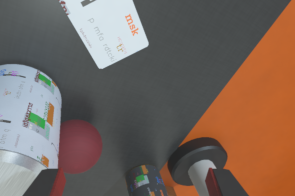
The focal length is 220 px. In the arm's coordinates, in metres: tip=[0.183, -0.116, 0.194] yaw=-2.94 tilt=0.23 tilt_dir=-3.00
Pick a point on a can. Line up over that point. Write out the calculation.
Can: at (12, 136)
Spot straight below the gripper: (102, 56)
Error right in the image ≈ -0.063 m
Error up in the image ≈ -0.003 m
Image right, in the arm's axes = (cos(yaw), sin(yaw)) = (cos(-2.94), sin(-2.94)) = (-0.980, -0.200)
Image up, in the arm's axes = (-sin(yaw), cos(yaw)) = (0.200, -0.980)
Move = error right × image right + error up × image up = -0.063 × (-0.980, -0.200) + (-0.003) × (0.200, -0.980) = (0.061, 0.016) m
Goal = tip + move = (0.183, -0.116) + (0.061, 0.016) = (0.244, -0.100) m
Distance to move = √(0.061² + 0.016²) = 0.063 m
Already lined up (within 0.02 m)? 0.063 ≥ 0.02, so no
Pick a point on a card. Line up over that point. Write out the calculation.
Card: at (105, 23)
Spot straight below the gripper: (102, 56)
Error right in the image ≈ 0.005 m
Error up in the image ≈ 0.029 m
Image right, in the arm's axes = (cos(yaw), sin(yaw)) = (cos(-2.94), sin(-2.94)) = (-0.980, -0.200)
Image up, in the arm's axes = (-sin(yaw), cos(yaw)) = (0.200, -0.980)
Move = error right × image right + error up × image up = 0.005 × (-0.980, -0.200) + 0.029 × (0.200, -0.980) = (0.001, -0.029) m
Goal = tip + move = (0.183, -0.116) + (0.001, -0.029) = (0.184, -0.145) m
Distance to move = √(0.001² + (-0.029)²) = 0.029 m
Already lined up (within 0.02 m)? 0.029 ≥ 0.02, so no
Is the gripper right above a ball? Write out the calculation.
Ball: at (78, 146)
Spot straight below the gripper: (102, 56)
Error right in the image ≈ -0.034 m
Error up in the image ≈ -0.066 m
Image right, in the arm's axes = (cos(yaw), sin(yaw)) = (cos(-2.94), sin(-2.94)) = (-0.980, -0.200)
Image up, in the arm's axes = (-sin(yaw), cos(yaw)) = (0.200, -0.980)
Move = error right × image right + error up × image up = -0.034 × (-0.980, -0.200) + (-0.066) × (0.200, -0.980) = (0.020, 0.071) m
Goal = tip + move = (0.183, -0.116) + (0.020, 0.071) = (0.203, -0.045) m
Distance to move = √(0.020² + 0.071²) = 0.074 m
Lined up (within 0.02 m)? 0.074 ≥ 0.02, so no
